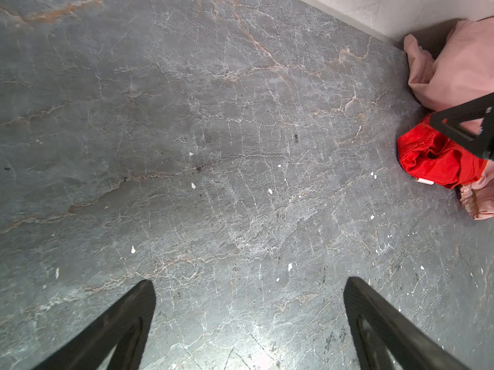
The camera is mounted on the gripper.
Which side should the gripper move toward to increase its distance from the small white tag located at x=425, y=181?
Answer: left
Looking at the image, is the cloth located at x=436, y=160 to the left or to the right of the gripper's fingertips?
Answer: right
